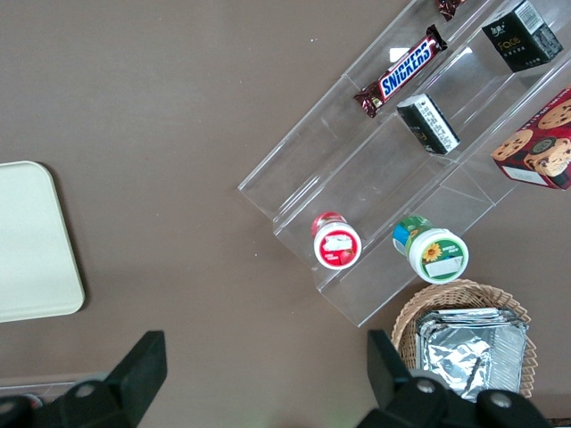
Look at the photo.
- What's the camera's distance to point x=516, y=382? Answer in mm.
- Maybe 564 mm.
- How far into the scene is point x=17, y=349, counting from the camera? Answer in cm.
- 61 cm from the camera.
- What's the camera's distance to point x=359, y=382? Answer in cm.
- It's about 64 cm away.
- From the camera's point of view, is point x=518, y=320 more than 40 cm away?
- Yep
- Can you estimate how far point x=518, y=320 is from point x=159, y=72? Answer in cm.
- Looks like 67 cm.
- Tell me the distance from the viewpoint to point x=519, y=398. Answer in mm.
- Close to 89 mm.
